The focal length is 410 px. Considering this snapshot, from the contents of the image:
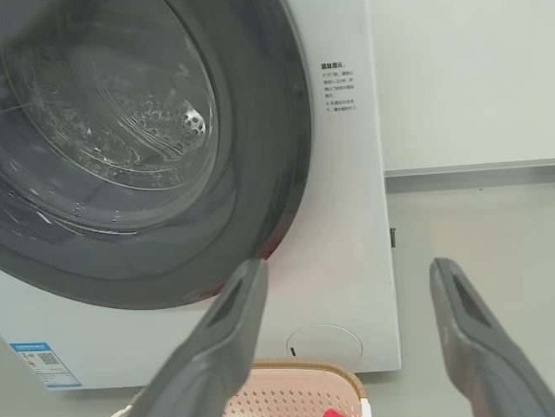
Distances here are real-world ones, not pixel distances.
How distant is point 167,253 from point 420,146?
72.0 centimetres

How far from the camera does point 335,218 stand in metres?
0.47

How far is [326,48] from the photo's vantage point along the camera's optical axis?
0.39m

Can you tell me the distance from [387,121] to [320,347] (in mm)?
626

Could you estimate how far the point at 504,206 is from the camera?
3.058 feet

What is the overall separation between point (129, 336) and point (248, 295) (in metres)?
0.59

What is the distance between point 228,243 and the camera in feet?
1.58

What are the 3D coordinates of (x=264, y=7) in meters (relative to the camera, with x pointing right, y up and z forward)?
(-0.008, 0.164, 0.370)

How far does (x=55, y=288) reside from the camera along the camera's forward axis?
56.0cm

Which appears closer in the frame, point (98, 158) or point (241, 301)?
point (241, 301)

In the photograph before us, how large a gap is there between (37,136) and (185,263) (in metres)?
0.23

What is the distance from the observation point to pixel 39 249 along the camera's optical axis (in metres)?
0.55

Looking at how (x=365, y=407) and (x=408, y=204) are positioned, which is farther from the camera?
(x=408, y=204)

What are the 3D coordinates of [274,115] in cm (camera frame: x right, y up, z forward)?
(-0.1, 8.5, 40.9)

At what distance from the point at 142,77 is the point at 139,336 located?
1.141ft

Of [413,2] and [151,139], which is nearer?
[151,139]

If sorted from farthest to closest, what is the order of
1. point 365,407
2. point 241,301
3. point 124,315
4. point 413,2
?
1. point 413,2
2. point 124,315
3. point 365,407
4. point 241,301

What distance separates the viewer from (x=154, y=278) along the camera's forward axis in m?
0.52

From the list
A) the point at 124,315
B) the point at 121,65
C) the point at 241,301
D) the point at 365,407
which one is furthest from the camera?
the point at 124,315

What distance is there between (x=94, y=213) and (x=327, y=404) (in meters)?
0.36

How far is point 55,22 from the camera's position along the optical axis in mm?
477

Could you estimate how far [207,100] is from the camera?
1.568ft

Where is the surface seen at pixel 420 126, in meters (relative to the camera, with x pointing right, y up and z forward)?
(0.342, 0.201, 0.985)
